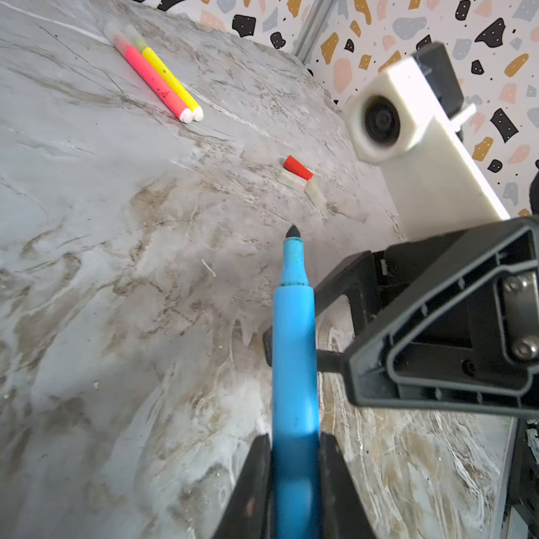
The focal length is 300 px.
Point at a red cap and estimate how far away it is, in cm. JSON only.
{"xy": [291, 163], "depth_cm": 38.7}
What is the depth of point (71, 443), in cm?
15.1
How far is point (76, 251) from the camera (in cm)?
20.0
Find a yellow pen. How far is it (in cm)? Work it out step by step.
Position in the image: (132, 34)
Opposite edges: (126, 26), (202, 119)
Size in pixels = √((202 - 126)² + (119 - 26)²) = 120 px
True size ≈ 13.7 cm
Distance = focal length · true size / size in pixels = 300 · 13.7 / 120 = 34.2 cm
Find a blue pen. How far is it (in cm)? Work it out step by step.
Position in the image: (294, 345)
Opposite edges: (272, 382), (316, 382)
Size in pixels = 316 - 272 = 44 px
True size ≈ 1.4 cm
Distance = focal length · true size / size in pixels = 300 · 1.4 / 44 = 9.5 cm
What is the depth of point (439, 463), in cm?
27.3
